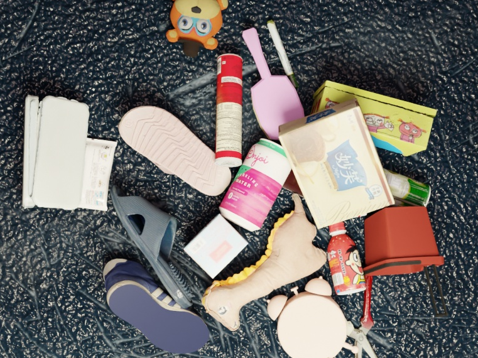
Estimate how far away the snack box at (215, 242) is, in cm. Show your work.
Edge pixels: (197, 263), (234, 227)
Actual span across the view ≈ 9.7 cm
Span in pixels = √((234 − 197)² + (263 − 227)²) = 52 px
Focal length ≈ 580 px
Depth = focal length × actual span ÷ span in pixels = 580 × 9.7 ÷ 52 = 108.2 cm
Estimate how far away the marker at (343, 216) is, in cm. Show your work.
Edge pixels: (313, 217), (376, 210)
Actual span across the view ≈ 12.7 cm
Span in pixels = √((376 − 313)² + (217 − 210)²) = 63 px
Depth = focal length × actual span ÷ span in pixels = 580 × 12.7 ÷ 63 = 116.9 cm
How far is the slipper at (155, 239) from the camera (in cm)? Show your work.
Edge pixels: (110, 188), (191, 305)
Actual span across the view ≈ 26.2 cm
Span in pixels = √((191 − 110)² + (305 − 188)²) = 142 px
Depth = focal length × actual span ÷ span in pixels = 580 × 26.2 ÷ 142 = 107.0 cm
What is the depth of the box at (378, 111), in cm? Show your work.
Edge pixels: (313, 103), (430, 135)
Actual span across the view ≈ 23.5 cm
Span in pixels = √((430 − 313)² + (135 − 103)²) = 121 px
Depth = focal length × actual span ÷ span in pixels = 580 × 23.5 ÷ 121 = 112.6 cm
